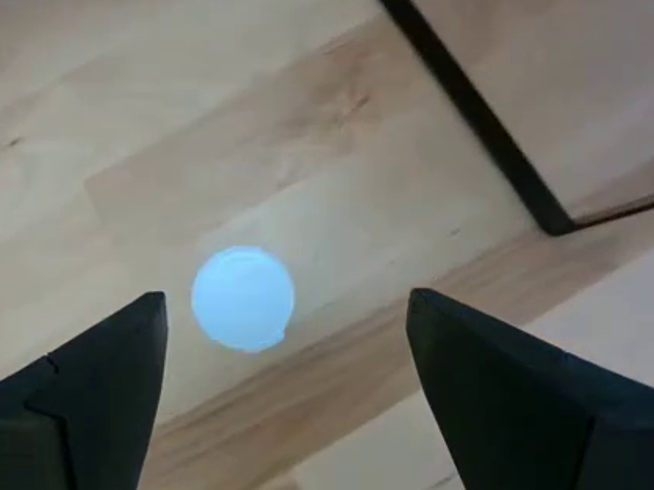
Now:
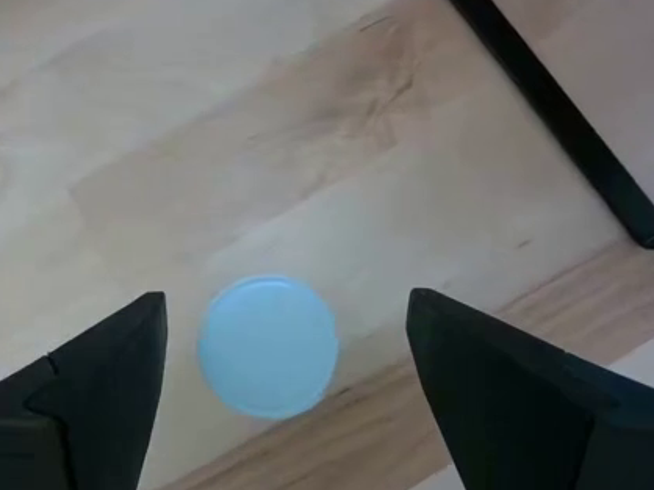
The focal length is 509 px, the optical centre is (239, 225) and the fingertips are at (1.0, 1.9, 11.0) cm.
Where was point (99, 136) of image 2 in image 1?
[108, 139]
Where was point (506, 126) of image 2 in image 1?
[443, 135]
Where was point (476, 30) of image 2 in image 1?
[421, 55]
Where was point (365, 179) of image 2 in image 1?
[329, 176]
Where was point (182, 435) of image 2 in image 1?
[175, 385]
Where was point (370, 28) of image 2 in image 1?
[334, 52]
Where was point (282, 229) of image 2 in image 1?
[260, 215]
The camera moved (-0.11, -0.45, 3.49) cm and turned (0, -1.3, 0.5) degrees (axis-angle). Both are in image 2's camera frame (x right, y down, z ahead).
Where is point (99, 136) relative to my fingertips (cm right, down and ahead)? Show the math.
Match in image 1: (108, 139)
Lens distortion: small
With the camera's turn undone = (108, 139) rotated by (0, 1.3, -0.5) degrees = (120, 141)
Parallax in x = 120 - 99 = 21 px
Pixels from centre = 120 - 239 = -119 px
Depth = (focal length * move right - pixels from centre * move ahead) / parallax = (509 * (-0.11) - (-119) * 3.49) / 21 = (-55.99 - (-415.31)) / 21 = 359.32 / 21 = 17.1 cm
Right of the camera = (x - centre x) * depth / focal length = (99 - 239) * 17.1 / 509 = -4.7 cm
Down from the camera = (y - centre y) * depth / focal length = (136 - 225) * 17.1 / 509 = -3.0 cm
Offset = (right, down, depth) - fingertips = (-4.7, -3.0, 17.1) - (1.0, 1.9, 11.0) = (-5.7, -4.9, 6.1) cm
If I closed now, would that point be between the fingertips? no
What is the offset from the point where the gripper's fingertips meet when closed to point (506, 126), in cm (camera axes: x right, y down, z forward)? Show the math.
Match in image 1: (443, 135)
Lens distortion: small
With the camera's turn undone = (443, 135) rotated by (0, 1.3, -0.5) degrees = (456, 132)
Parallax in x = 456 - 506 = -50 px
Pixels from centre = 456 - 239 = 217 px
Depth = (focal length * move right - pixels from centre * move ahead) / parallax = (509 * (-0.11) - 217 * 3.49) / (-50) = (-55.99 - 757.33) / (-50) = -813.32 / (-50) = 16.3 cm
Right of the camera = (x - centre x) * depth / focal length = (506 - 239) * 16.3 / 509 = 8.6 cm
Down from the camera = (y - centre y) * depth / focal length = (126 - 225) * 16.3 / 509 = -3.2 cm
Offset = (right, down, depth) - fingertips = (8.6, -3.2, 16.3) - (1.0, 1.9, 11.0) = (7.6, -5.1, 5.3) cm
If I closed now, would that point be between the fingertips? no
